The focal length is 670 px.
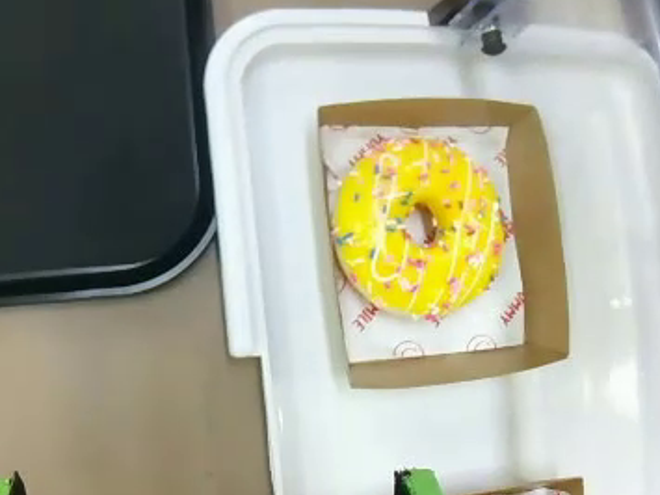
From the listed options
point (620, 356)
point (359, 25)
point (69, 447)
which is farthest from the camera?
point (620, 356)

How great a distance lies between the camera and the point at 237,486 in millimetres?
333

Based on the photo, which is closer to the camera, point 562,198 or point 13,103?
point 13,103

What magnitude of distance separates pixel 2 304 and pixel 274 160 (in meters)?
0.16

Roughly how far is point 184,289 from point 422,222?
13.3 cm

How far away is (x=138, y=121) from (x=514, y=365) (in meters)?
0.24

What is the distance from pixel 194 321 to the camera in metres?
0.34

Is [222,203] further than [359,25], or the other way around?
[359,25]

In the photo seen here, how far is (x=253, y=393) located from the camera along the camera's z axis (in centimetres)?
34.2

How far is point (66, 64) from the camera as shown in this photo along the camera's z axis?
338 millimetres

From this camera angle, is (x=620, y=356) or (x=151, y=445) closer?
(x=151, y=445)

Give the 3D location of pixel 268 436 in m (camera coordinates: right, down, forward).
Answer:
(-0.029, 0.092, 0.318)

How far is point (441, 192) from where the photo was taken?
33.7cm

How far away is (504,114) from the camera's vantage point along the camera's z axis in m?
0.37

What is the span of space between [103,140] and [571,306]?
0.29 metres

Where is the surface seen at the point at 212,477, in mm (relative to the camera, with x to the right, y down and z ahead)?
(-59, 119, 331)

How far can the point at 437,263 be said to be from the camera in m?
0.33

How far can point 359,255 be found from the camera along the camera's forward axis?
32.7 centimetres

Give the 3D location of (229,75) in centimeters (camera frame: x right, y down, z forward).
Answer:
(-5.0, -8.9, 33.7)

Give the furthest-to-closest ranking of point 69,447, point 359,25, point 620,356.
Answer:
point 620,356 > point 359,25 > point 69,447

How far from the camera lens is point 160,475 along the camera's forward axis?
325 mm

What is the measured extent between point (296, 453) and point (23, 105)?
235 millimetres

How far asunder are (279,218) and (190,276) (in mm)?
55
